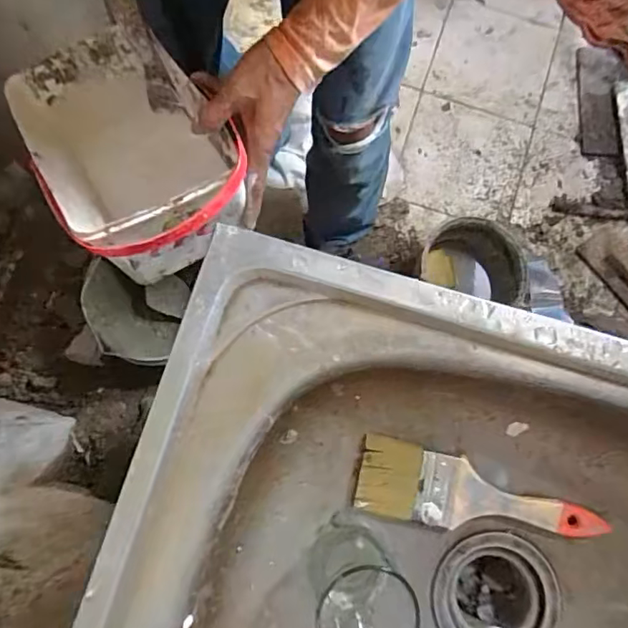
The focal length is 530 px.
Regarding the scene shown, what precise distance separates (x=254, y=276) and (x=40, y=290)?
3.183 feet

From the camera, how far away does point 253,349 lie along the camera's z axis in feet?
1.20

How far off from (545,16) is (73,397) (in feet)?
4.95

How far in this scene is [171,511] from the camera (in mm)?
353

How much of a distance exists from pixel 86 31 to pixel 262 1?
1.495ft

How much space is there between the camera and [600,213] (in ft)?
4.18

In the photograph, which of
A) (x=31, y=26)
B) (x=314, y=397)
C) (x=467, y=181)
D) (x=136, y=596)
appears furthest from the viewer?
(x=467, y=181)

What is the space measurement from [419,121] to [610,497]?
107.8cm

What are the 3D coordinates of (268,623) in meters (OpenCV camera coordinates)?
(-0.037, 0.249, 0.445)

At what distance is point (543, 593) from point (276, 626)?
0.23m

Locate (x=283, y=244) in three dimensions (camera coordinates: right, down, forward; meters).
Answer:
(-0.021, -0.048, 0.366)

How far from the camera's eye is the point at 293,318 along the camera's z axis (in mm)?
367

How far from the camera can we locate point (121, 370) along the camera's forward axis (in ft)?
3.82

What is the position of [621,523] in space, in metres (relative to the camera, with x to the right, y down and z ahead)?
(0.273, 0.185, 0.473)

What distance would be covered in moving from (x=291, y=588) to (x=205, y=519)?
0.14 m

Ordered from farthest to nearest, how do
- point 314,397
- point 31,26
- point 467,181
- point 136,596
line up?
point 467,181
point 31,26
point 314,397
point 136,596

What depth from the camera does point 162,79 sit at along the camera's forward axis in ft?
1.96

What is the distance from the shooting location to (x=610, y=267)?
1.26m

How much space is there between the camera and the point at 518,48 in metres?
1.35

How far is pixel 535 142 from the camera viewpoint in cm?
132.2

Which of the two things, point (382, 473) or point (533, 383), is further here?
point (382, 473)

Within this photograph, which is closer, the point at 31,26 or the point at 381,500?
the point at 381,500

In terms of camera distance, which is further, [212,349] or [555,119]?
[555,119]
